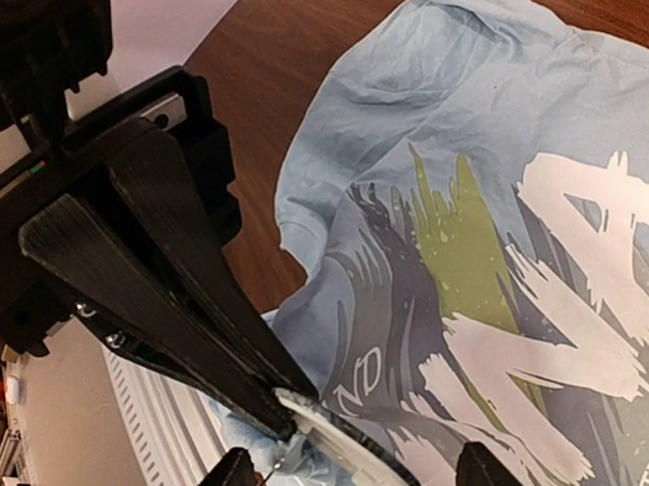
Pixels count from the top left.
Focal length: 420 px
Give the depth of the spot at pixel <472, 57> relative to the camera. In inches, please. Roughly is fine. 10 in.
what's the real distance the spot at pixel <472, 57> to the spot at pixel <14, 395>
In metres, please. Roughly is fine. Close to 0.83 m.
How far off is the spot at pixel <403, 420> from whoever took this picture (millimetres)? Approximately 211 mm.
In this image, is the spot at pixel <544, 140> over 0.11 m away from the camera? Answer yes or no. Yes
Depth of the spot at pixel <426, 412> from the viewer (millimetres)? Somewhere near 209 mm.
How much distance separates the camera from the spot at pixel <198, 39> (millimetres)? 529 mm or so.
